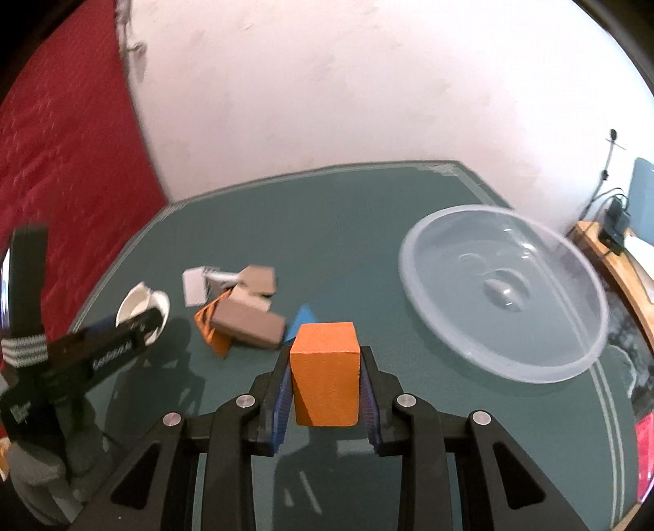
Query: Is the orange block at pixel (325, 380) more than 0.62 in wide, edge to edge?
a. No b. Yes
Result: b
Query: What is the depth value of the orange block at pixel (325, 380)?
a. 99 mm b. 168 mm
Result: a
